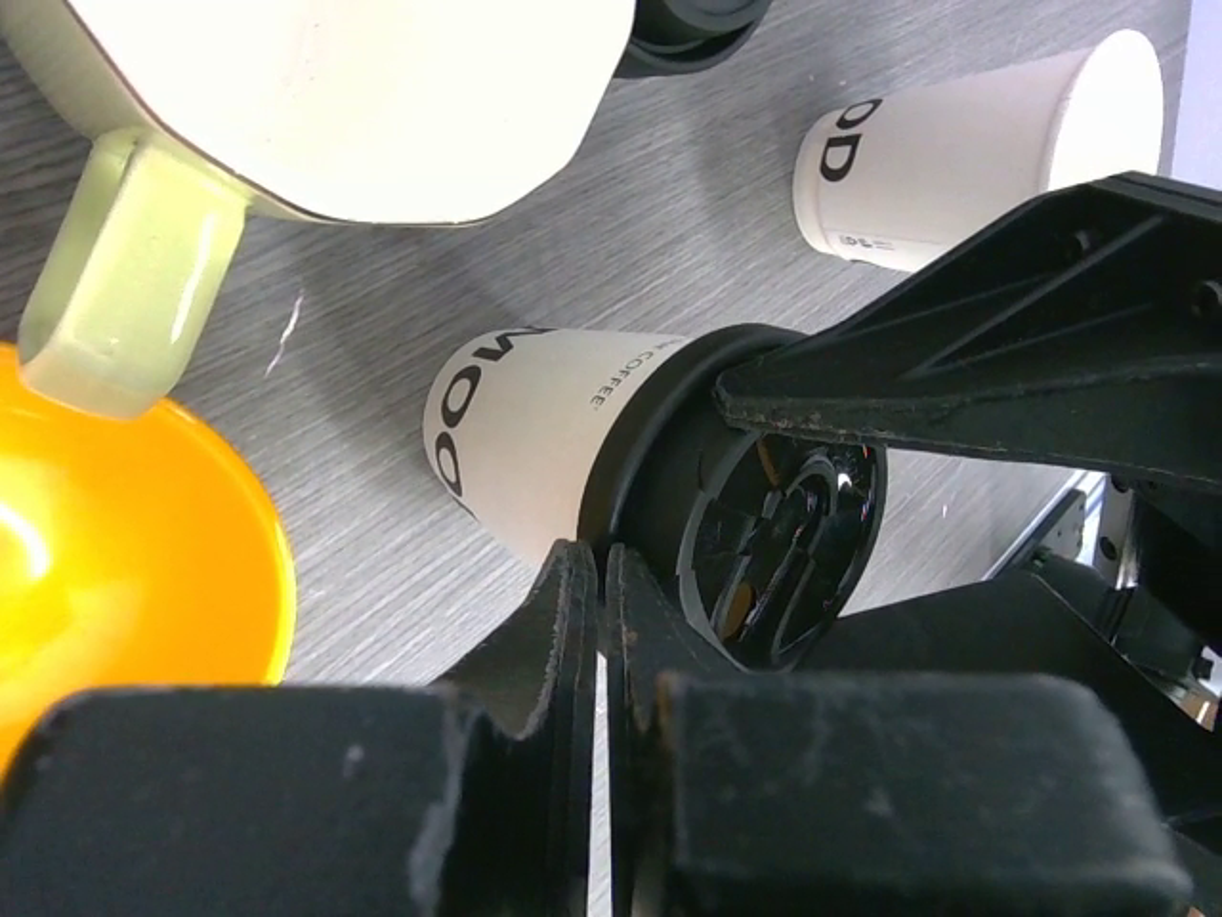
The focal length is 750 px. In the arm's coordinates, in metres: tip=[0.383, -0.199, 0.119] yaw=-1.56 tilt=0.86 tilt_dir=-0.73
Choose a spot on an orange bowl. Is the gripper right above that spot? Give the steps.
Orange bowl: at (125, 535)
Going straight down, the gripper lands at: (518, 514)
Offset right in the picture ≈ -0.072 m
Offset up in the picture ≈ -0.003 m
Picture right, in the arm's axes = (cos(yaw), sin(yaw)) = (cos(-1.56), sin(-1.56)) = (0.011, -1.000)
Picture up, in the arm's axes = (-sin(yaw), cos(yaw)) = (1.000, 0.011)
Move = offset right × picture right + offset up × picture up = -0.072 × (0.011, -1.000) + (-0.003) × (1.000, 0.011) = (-0.004, 0.072) m
Goal = tip + move = (0.383, -0.199) + (-0.004, 0.072) = (0.379, -0.127) m
Length of the move = √((-0.004)² + 0.072²) = 0.072 m
Lined up (within 0.02 m)? 0.072 ≥ 0.02, so no
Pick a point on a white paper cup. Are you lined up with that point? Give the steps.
White paper cup: at (527, 440)
Going straight down, the gripper lands at: (518, 514)
Offset right in the picture ≈ 0.007 m
Offset up in the picture ≈ 0.015 m
Picture right, in the arm's axes = (cos(yaw), sin(yaw)) = (cos(-1.56), sin(-1.56)) = (0.011, -1.000)
Picture up, in the arm's axes = (-sin(yaw), cos(yaw)) = (1.000, 0.011)
Move = offset right × picture right + offset up × picture up = 0.007 × (0.011, -1.000) + 0.015 × (1.000, 0.011) = (0.015, -0.007) m
Goal = tip + move = (0.383, -0.199) + (0.015, -0.007) = (0.398, -0.206) m
Length of the move = √(0.015² + (-0.007)²) = 0.017 m
Lined up (within 0.02 m)? 0.017 < 0.02, so yes
